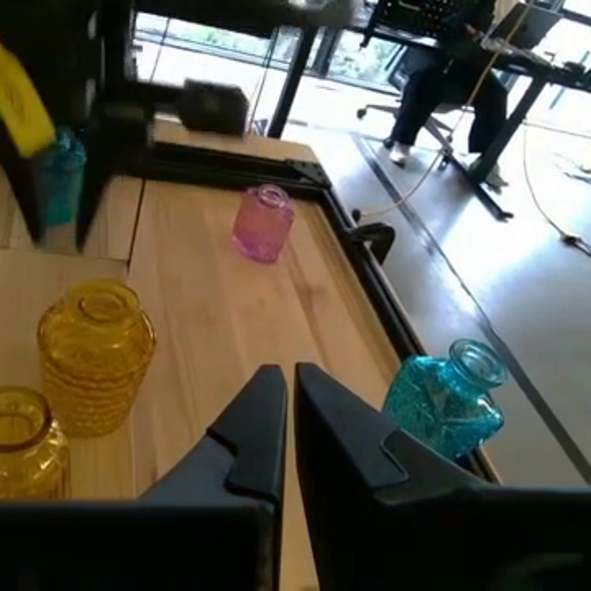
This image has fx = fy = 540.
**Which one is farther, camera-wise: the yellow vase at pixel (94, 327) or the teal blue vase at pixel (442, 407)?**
teal blue vase

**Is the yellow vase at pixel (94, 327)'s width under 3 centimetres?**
No.

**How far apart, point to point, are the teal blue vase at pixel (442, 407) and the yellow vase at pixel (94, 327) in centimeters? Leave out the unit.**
27.4

